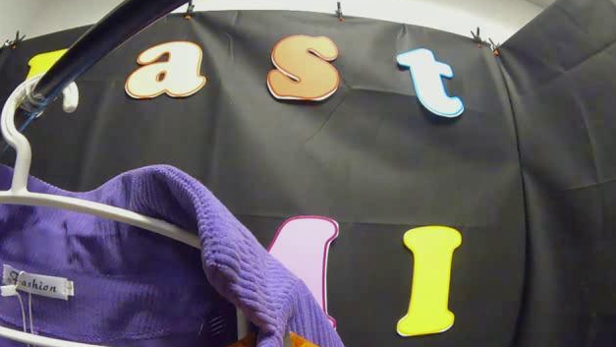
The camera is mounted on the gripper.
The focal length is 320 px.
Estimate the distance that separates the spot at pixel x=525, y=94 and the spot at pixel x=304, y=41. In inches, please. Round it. 29 inches
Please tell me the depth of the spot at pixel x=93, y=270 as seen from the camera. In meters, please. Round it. 0.14 meters
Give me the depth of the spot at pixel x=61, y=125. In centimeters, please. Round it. 65 centimeters
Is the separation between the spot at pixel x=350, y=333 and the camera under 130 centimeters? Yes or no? Yes
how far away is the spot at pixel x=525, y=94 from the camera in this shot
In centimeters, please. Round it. 84 centimeters
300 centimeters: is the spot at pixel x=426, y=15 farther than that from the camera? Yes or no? No
